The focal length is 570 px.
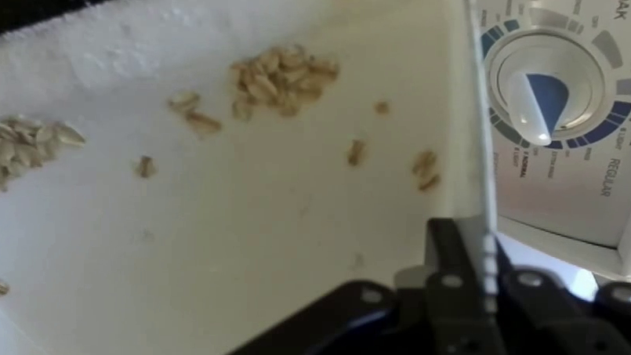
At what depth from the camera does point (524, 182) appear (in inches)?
14.83

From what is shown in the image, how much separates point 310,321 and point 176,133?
113 millimetres

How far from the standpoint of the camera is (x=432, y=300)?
4.62 inches

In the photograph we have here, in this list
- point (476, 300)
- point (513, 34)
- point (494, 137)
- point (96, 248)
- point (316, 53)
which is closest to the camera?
point (476, 300)

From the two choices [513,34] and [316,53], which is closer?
[316,53]

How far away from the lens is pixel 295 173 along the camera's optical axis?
20.2 cm

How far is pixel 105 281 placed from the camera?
0.715 ft

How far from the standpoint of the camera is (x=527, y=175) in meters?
0.37

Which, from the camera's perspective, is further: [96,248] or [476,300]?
[96,248]

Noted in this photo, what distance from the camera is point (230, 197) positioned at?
20.6cm

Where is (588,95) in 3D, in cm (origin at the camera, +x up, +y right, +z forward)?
(4.6, 15.1, 31.0)

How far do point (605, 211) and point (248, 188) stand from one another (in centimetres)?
26.0

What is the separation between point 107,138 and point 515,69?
0.22m

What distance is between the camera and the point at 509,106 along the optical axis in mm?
315

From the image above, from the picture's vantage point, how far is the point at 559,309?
0.11m

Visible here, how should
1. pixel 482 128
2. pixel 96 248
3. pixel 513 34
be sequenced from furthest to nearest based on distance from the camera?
pixel 513 34
pixel 96 248
pixel 482 128

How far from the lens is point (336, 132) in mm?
198

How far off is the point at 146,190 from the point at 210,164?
0.084 feet

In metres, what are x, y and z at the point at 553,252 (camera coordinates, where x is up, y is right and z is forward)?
(-0.052, 0.166, 0.389)

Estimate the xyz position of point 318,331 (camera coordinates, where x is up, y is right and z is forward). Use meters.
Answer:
(-0.029, 0.001, 0.106)

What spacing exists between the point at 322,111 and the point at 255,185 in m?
0.04
